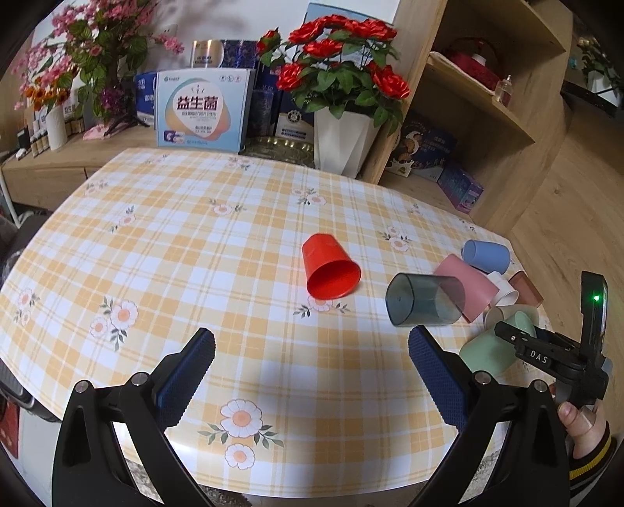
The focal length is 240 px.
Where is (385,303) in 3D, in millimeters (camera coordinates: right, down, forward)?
(103, 62, 316)

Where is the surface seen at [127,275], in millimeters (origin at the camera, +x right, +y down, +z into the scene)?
(-237, 21, 244)

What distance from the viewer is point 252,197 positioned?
414 millimetres

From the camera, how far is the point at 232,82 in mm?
455

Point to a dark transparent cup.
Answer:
(424, 299)

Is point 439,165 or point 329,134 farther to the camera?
point 439,165

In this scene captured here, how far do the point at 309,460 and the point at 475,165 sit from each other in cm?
95.3

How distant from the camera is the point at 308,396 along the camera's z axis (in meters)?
0.21

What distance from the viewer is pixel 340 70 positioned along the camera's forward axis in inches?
13.30

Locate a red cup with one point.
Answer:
[331,267]

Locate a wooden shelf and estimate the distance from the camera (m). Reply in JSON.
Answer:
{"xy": [487, 109], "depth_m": 0.483}

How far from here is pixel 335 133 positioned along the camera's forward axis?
493 mm

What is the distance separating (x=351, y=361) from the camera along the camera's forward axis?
0.810 ft

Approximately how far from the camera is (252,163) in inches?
19.96

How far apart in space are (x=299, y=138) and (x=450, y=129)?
0.59 metres

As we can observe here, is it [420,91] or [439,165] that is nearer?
[420,91]

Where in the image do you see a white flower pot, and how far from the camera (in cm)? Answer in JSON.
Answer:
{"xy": [343, 137], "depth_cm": 49.5}

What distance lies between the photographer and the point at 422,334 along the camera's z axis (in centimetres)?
9.7

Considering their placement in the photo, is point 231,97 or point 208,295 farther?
point 231,97

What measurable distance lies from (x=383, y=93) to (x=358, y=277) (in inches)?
14.06

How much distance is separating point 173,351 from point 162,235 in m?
0.18
